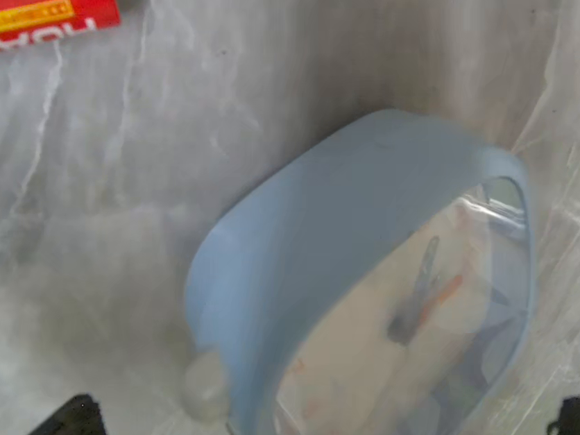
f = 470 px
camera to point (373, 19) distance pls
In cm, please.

Point (373, 19) is at a depth of 11.8 centimeters.

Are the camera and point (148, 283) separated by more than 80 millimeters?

Yep

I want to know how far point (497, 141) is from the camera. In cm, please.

Point (497, 141) lies at roughly 15.9 centimeters from the camera.

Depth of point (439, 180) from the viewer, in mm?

The estimated depth of point (439, 180) from the camera is 100 millimeters.

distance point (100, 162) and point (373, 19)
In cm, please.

The actual distance between point (100, 162) and point (373, 19) is close to 7.5 centimeters.

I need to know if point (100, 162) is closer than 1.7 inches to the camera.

Nope

